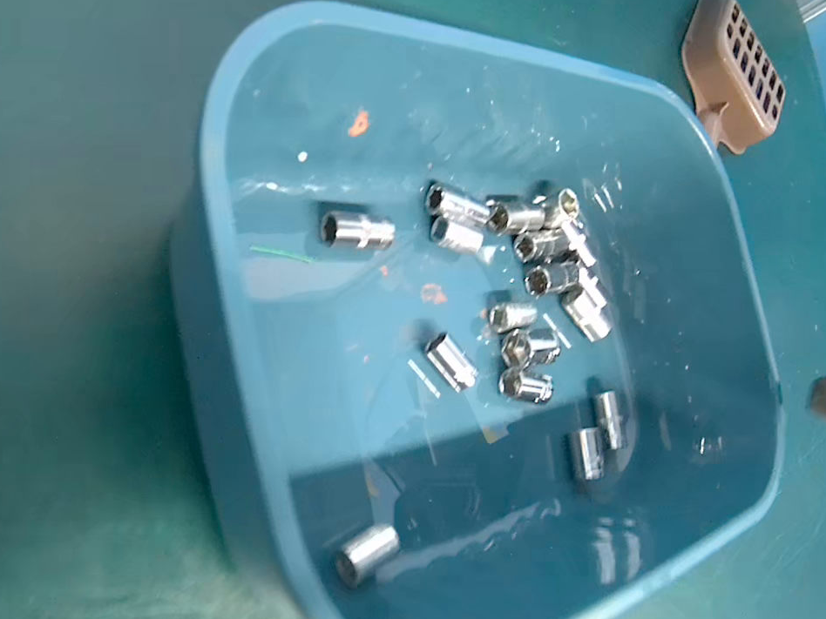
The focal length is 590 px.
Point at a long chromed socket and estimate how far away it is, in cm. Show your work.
Pixel: (374, 547)
Edges: (338, 575), (394, 529)
Size in the image = √((394 − 338)² + (575 − 529)²) = 72 px
Real size ≈ 2.5 cm
Distance = focal length × real size / size in the image = 590 × 2.5 / 72 = 20.5 cm
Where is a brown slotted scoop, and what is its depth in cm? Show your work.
Pixel: (728, 68)
Edges: (694, 14), (762, 140)
Size in the image = √((762 − 694)² + (140 − 14)²) = 143 px
Real size ≈ 9.1 cm
Distance = focal length × real size / size in the image = 590 × 9.1 / 143 = 37.5 cm
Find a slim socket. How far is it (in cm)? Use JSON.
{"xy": [443, 202], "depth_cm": 23.3}
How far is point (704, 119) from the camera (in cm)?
39.0
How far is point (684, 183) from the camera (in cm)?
25.2
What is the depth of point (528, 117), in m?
0.22
